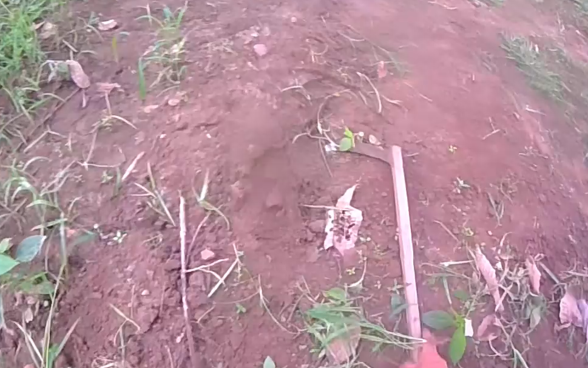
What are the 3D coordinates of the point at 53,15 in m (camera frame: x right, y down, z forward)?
(-0.726, -0.537, 0.892)

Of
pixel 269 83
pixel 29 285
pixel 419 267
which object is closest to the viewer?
pixel 29 285

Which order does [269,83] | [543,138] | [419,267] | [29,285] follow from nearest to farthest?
1. [29,285]
2. [419,267]
3. [269,83]
4. [543,138]

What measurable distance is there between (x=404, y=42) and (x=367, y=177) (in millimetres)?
543

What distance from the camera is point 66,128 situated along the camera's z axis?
74.0cm

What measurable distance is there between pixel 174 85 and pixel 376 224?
21.21 inches

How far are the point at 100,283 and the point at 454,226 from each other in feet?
2.330

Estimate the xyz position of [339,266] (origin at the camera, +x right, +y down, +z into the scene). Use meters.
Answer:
(0.085, 0.151, 0.681)

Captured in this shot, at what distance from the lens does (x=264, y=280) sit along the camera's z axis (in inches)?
23.57

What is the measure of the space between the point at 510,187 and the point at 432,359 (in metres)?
0.537

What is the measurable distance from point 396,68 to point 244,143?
547 millimetres

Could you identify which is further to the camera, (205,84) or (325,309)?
(205,84)

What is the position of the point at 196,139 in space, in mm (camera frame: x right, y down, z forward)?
(-184, -86, 695)

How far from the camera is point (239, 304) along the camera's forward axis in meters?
0.554

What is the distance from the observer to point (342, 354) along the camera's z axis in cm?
58.5

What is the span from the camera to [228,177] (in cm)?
64.3

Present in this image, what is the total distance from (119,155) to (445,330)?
745 mm

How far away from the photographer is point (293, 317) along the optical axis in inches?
23.67

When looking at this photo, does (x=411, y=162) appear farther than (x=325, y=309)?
Yes

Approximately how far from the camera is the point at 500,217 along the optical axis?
80.2 centimetres

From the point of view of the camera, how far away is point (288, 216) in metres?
0.669

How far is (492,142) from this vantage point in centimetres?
92.1
